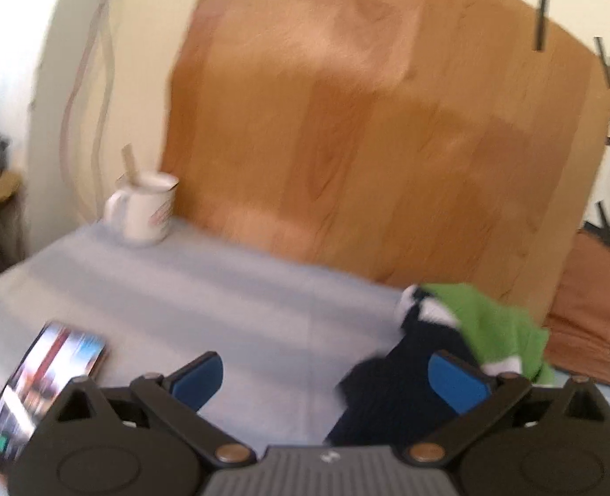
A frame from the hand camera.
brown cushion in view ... Yes
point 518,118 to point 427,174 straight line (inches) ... 6.5
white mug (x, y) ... 143,214
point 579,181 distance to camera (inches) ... 15.0
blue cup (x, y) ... Blue cup not found
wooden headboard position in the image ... 366,130
